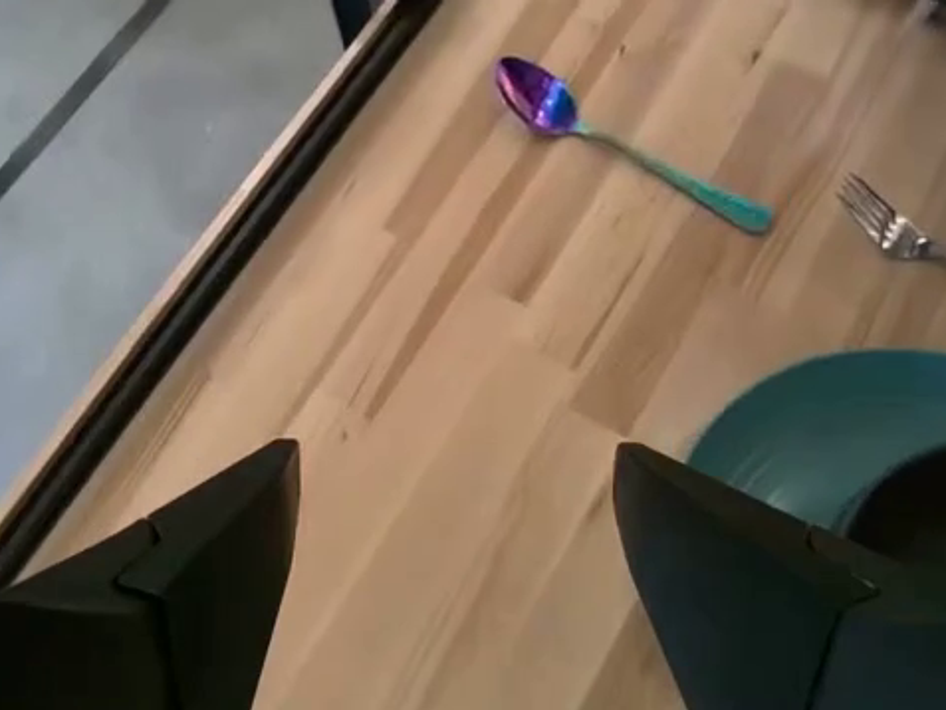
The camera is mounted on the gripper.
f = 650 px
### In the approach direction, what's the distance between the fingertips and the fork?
28.8 cm

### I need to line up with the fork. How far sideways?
right by 28.0 cm

